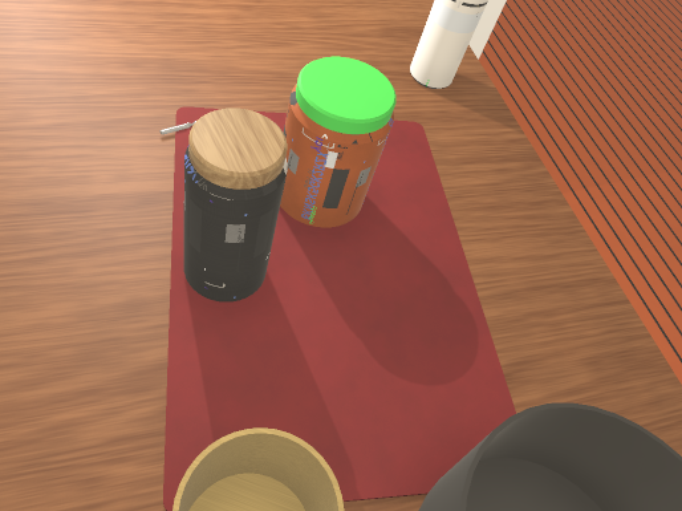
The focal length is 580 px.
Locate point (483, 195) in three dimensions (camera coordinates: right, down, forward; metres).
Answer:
(0.146, -0.061, 0.598)

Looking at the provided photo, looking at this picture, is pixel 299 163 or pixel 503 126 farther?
pixel 503 126

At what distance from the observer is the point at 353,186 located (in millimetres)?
480

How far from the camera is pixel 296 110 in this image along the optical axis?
17.38 inches

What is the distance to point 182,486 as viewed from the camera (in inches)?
11.73

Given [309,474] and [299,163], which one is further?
[299,163]

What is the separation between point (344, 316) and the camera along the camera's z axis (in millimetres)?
474

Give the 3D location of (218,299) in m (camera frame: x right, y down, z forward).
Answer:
(-0.095, 0.034, 0.447)

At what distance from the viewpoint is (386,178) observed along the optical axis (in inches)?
22.75

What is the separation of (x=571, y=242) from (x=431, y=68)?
0.813 ft

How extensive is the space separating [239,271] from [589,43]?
7.936 ft

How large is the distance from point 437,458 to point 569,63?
7.237 ft

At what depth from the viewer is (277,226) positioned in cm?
51.3

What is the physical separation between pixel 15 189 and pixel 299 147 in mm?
244

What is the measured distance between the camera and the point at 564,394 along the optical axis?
480 millimetres

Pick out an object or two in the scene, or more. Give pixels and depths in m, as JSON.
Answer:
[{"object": "can", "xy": [451, 23], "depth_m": 0.615}, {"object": "jar", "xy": [335, 138], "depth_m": 0.433}]

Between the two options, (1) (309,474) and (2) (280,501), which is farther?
(2) (280,501)

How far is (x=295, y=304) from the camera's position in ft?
1.544
